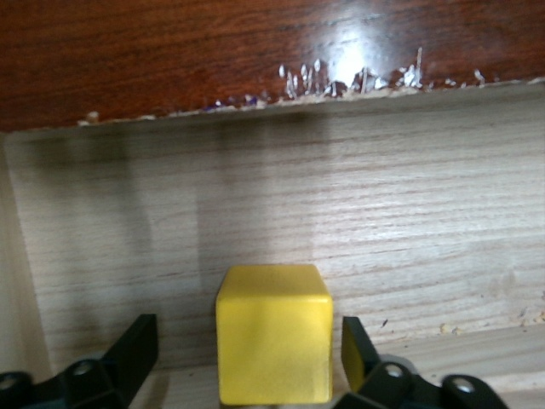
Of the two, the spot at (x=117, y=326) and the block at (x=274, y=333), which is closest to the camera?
block at (x=274, y=333)
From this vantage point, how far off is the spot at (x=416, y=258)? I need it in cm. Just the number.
18.7
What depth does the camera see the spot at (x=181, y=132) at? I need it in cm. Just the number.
17.7
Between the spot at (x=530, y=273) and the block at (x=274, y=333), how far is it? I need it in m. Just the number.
0.158
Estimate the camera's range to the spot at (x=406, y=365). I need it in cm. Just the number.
11.2
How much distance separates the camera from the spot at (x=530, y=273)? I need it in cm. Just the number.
19.0
